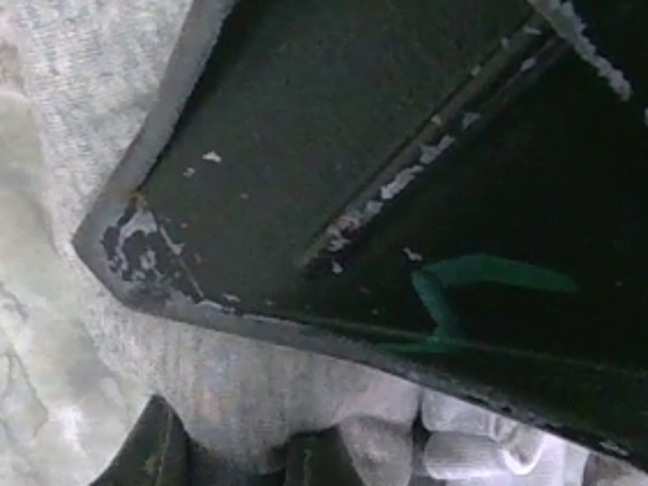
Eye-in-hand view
the spot at (407, 272) distance to camera	10.2 cm
the spot at (183, 10) distance to camera	14.1 cm
the spot at (185, 404) camera range	13.4 cm
farther one between the spot at (201, 275) and the spot at (390, 63)	the spot at (201, 275)
lens-to-spot at (425, 24) distance	8.3 cm
